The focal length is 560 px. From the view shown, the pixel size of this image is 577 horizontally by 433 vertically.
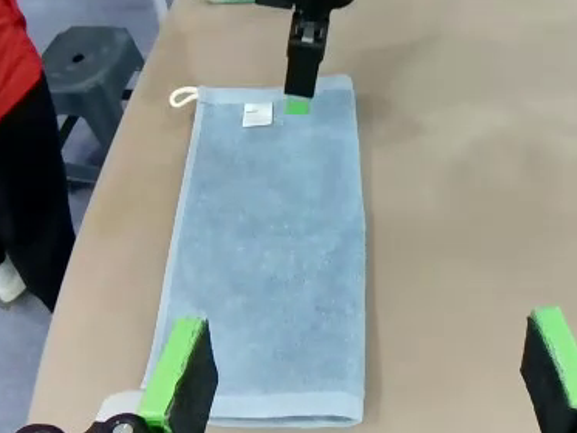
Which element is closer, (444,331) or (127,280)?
(444,331)

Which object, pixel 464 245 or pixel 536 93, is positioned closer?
pixel 464 245

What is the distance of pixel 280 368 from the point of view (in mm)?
440

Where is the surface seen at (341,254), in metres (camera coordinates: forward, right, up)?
(0.495, 0.046, -0.034)

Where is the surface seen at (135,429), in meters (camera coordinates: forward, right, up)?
(0.102, -0.030, -0.041)

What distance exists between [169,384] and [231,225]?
1.343 feet

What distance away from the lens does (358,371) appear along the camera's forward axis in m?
0.432

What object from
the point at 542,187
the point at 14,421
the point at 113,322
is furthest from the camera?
the point at 14,421

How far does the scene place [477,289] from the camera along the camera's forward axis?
46.3 cm

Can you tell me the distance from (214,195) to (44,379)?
23.8 centimetres

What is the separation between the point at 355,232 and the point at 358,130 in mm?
127

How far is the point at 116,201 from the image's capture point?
1.810 feet

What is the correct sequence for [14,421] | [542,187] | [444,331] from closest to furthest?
[444,331], [542,187], [14,421]

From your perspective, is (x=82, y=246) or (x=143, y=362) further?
(x=82, y=246)

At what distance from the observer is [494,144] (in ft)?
1.804

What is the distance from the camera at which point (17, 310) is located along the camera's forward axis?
1.493m

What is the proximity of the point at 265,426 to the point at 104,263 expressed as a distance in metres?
0.215

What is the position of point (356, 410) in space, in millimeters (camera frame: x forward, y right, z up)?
(413, 49, -150)

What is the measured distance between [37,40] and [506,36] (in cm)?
212.6

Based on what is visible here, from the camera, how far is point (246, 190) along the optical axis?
1.780ft

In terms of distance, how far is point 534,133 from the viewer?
554 millimetres

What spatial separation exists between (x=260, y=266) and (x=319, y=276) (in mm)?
53

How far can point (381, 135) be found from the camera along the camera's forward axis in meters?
0.570
